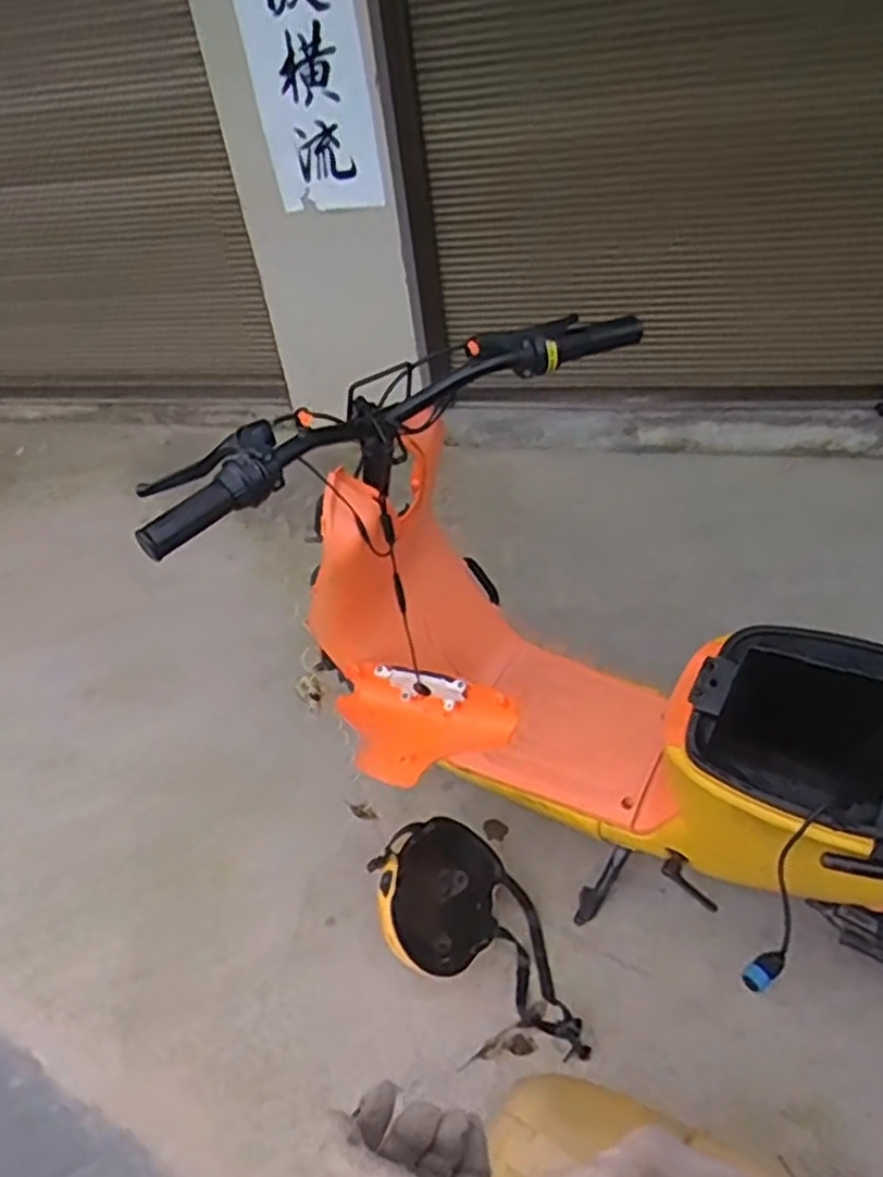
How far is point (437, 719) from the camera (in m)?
1.16
